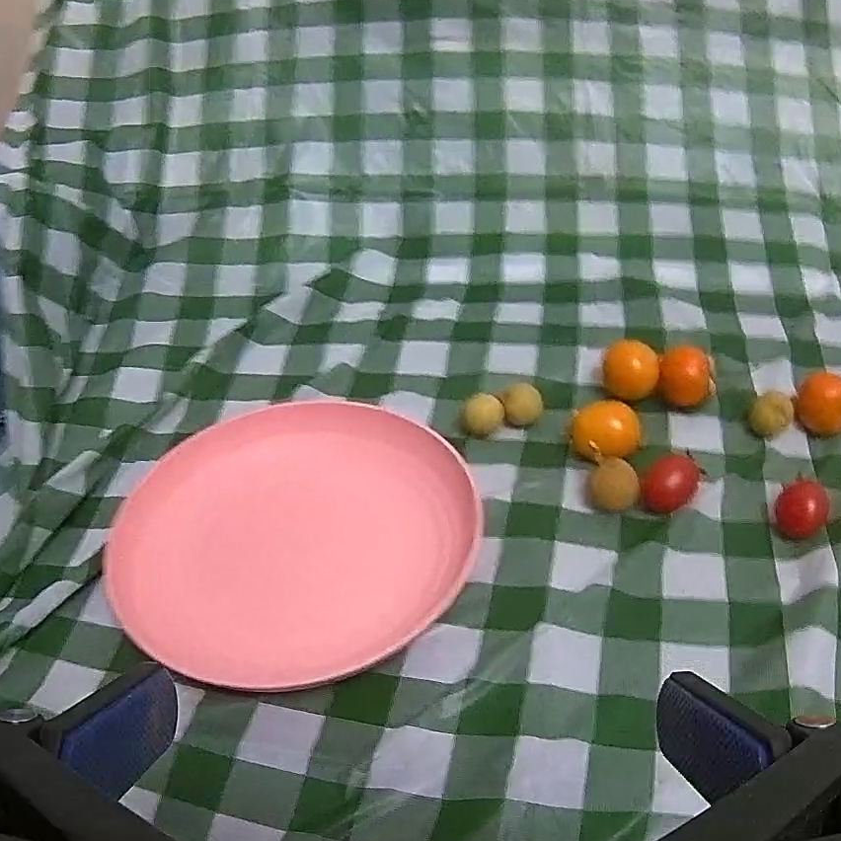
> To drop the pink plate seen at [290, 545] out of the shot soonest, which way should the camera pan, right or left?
right
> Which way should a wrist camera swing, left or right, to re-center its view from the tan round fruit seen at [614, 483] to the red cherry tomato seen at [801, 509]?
right
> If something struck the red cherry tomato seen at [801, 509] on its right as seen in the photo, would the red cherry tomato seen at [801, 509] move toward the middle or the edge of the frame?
the middle
